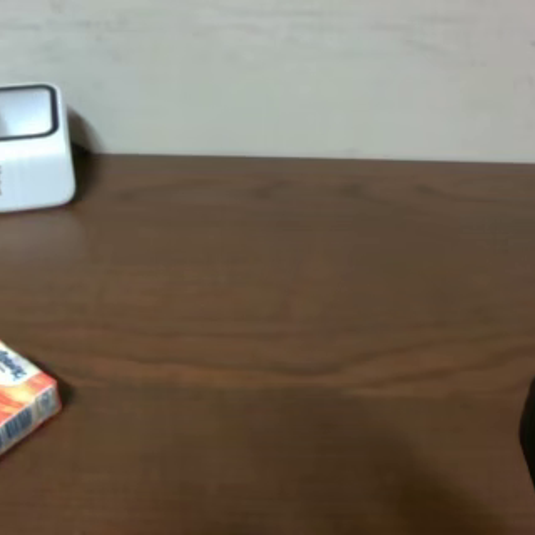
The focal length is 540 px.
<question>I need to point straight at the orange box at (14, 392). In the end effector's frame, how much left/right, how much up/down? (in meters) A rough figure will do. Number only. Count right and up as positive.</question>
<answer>[-0.12, -0.12]</answer>
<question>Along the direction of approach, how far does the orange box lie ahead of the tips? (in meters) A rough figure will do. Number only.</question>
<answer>0.15</answer>
